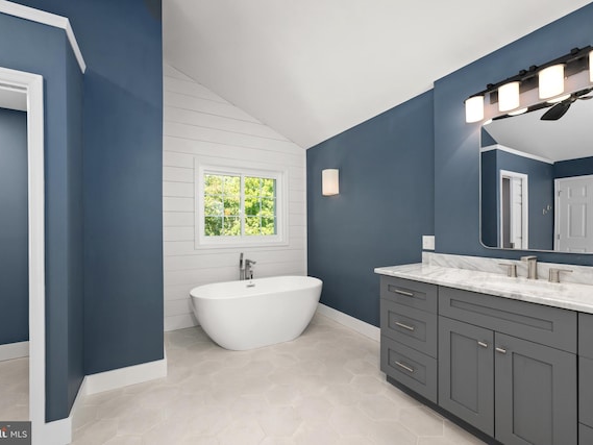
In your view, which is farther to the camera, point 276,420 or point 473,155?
point 473,155

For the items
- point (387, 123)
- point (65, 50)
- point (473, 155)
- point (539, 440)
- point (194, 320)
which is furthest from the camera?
point (194, 320)

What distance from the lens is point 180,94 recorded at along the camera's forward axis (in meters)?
3.47

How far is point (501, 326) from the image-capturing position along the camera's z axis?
1.48 meters

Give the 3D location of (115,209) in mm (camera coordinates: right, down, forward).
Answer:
(-1364, -94, 2150)

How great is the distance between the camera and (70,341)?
5.45 ft

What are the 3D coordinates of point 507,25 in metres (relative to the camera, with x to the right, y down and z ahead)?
(1.31, -1.22, 1.81)

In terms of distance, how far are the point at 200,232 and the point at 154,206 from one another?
1301 mm

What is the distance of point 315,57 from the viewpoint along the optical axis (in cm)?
261

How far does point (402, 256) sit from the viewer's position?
9.07 ft

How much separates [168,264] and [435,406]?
2909 millimetres

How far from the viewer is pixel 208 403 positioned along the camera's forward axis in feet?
6.42

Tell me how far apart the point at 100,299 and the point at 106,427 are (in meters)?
0.82

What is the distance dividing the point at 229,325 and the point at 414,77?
2.70 m

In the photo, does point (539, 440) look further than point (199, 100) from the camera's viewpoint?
No

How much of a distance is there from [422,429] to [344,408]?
471 mm

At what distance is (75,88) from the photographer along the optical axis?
1831 mm

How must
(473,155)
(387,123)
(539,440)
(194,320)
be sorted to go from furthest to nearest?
1. (194,320)
2. (387,123)
3. (473,155)
4. (539,440)

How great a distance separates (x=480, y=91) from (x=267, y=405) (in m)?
2.65

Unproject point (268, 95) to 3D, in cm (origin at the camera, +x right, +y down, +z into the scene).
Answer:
(-33, -149, 339)

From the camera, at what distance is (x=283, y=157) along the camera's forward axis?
163 inches

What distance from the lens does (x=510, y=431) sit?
1439mm

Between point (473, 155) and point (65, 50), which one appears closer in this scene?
point (65, 50)
